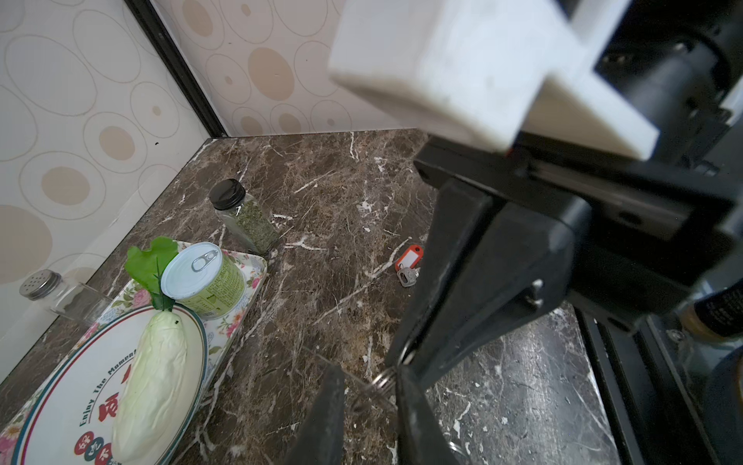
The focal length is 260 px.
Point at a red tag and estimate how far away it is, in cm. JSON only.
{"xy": [410, 255], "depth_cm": 35.6}
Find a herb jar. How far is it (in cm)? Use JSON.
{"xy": [245, 218], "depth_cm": 35.1}
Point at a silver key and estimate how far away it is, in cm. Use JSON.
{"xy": [406, 278], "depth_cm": 33.6}
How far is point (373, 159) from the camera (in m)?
0.493
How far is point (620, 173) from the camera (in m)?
0.076
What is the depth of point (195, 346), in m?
0.298
